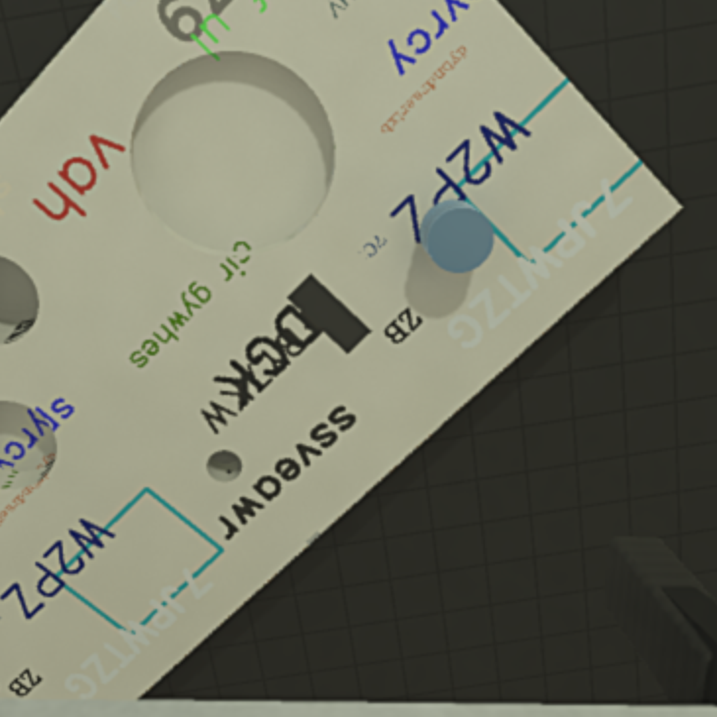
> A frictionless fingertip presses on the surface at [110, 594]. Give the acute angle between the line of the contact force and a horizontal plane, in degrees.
90
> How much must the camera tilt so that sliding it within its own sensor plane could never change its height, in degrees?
22
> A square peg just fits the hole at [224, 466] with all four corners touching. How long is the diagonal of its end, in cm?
0.8
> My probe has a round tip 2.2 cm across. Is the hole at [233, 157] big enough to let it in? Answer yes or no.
yes
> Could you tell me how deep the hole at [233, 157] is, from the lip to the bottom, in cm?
0.5
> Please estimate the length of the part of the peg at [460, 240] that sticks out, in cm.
0.9
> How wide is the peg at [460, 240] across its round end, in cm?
1.3
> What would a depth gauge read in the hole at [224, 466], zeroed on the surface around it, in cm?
0.9
